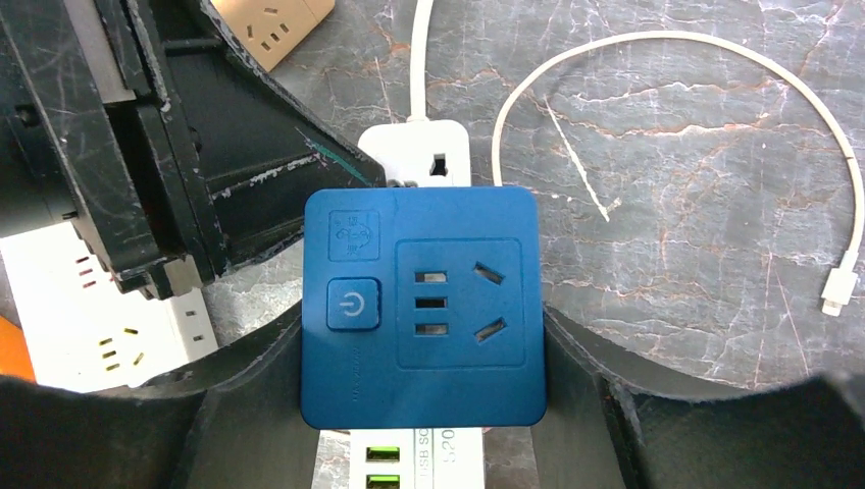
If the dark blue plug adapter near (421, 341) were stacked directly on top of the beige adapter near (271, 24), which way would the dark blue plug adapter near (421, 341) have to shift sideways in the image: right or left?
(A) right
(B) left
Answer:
(B)
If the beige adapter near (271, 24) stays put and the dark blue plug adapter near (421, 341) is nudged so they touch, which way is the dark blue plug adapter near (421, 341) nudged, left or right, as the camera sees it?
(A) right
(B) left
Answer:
(B)
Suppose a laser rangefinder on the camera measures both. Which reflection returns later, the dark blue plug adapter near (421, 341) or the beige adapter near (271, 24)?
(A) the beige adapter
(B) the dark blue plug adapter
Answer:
(A)
